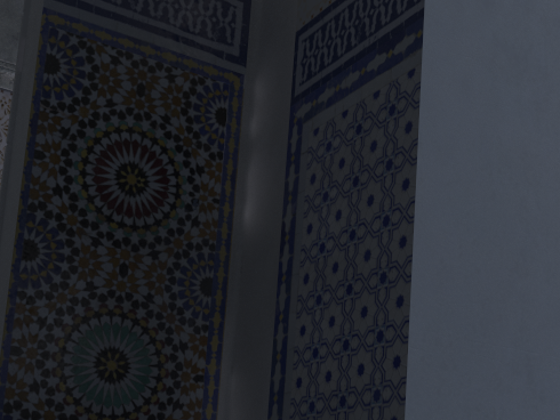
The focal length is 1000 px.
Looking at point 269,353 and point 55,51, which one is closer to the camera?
point 269,353

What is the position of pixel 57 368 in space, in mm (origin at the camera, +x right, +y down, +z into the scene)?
(-252, 180, 1147)

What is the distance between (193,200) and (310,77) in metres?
0.22

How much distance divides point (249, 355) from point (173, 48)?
41 centimetres

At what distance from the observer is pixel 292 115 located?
122 centimetres

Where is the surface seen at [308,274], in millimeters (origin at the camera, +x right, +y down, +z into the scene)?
(31, 71, 1101)

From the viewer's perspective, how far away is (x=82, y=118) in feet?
4.09

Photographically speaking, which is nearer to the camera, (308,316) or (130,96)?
(308,316)

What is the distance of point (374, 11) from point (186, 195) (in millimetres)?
342

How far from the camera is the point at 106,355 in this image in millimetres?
1180

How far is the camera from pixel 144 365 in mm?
1198

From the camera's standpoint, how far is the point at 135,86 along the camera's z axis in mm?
1291

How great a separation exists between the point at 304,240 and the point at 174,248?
205 mm

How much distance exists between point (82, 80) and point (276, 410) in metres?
0.46

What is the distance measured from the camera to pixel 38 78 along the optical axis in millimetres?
1231

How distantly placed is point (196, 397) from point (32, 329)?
0.21 metres

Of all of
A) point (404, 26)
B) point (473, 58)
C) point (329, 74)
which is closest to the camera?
point (473, 58)

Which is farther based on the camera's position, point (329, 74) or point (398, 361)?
point (329, 74)

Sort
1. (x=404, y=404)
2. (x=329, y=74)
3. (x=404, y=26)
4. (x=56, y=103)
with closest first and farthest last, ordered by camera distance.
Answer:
(x=404, y=404) → (x=404, y=26) → (x=329, y=74) → (x=56, y=103)

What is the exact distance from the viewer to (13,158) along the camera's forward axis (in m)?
1.16

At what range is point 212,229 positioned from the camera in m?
1.29

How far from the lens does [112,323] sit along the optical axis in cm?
119

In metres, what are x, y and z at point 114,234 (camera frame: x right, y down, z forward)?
(-0.20, 0.03, 1.22)
